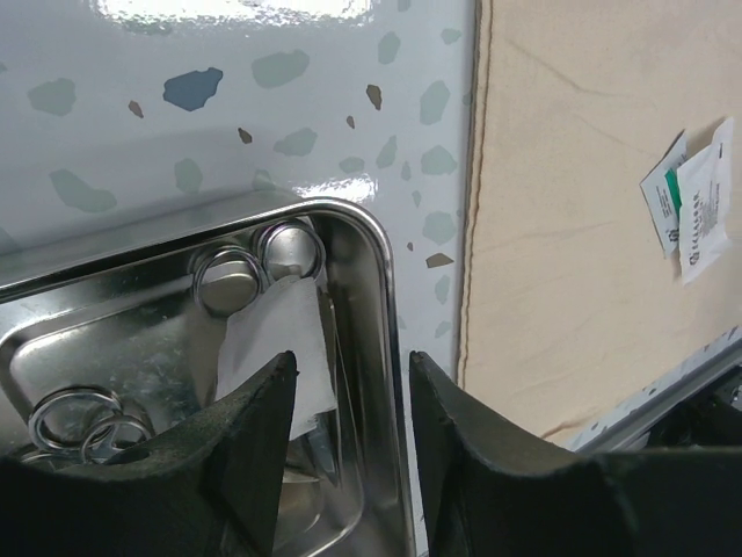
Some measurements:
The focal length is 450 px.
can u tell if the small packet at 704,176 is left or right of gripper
Confirmed: right.

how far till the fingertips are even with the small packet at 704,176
Approximately 7.5 in.

